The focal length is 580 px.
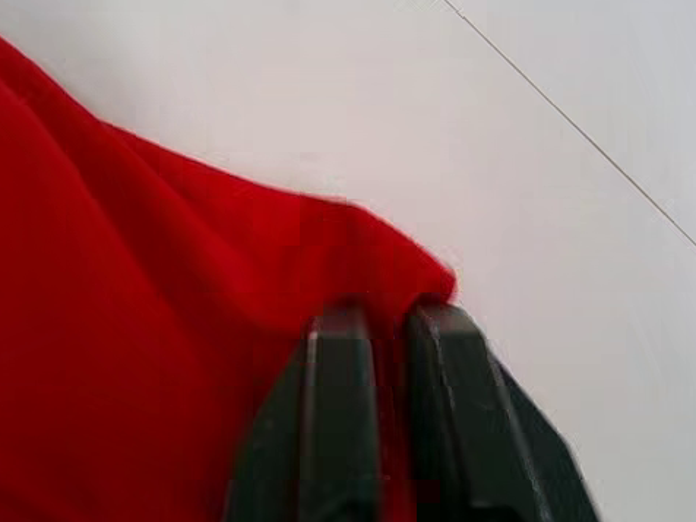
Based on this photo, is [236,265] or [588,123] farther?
[588,123]

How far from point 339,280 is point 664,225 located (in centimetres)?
11.7

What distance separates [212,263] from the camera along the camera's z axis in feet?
0.317

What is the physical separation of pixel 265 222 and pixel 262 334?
0.021 meters

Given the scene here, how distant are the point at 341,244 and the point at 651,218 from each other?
11.1cm

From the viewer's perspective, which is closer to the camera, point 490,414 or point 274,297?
point 490,414

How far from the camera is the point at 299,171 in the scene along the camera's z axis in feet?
0.398

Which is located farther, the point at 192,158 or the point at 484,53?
the point at 484,53

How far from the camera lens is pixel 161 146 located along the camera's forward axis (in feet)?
0.348

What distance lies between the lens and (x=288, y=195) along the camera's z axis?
108 mm

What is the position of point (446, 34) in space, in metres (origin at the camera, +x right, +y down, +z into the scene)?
(0.029, -0.067, 0.169)

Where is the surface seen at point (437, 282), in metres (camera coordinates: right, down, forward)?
(0.015, 0.004, 0.093)

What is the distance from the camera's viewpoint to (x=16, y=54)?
103 millimetres

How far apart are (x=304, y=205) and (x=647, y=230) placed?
0.110 meters

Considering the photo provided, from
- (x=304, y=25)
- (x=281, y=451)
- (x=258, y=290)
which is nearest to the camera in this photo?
(x=281, y=451)

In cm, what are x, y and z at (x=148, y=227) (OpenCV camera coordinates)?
(-3.4, -0.6, 9.7)

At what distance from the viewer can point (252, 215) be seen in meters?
0.104

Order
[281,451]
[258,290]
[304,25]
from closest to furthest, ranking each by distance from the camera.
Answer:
[281,451] → [258,290] → [304,25]

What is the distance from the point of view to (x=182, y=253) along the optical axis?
0.096 metres

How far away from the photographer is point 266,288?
0.098 m

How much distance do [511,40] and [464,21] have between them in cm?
1.6

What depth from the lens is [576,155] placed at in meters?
0.167

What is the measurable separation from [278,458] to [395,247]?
0.150 ft
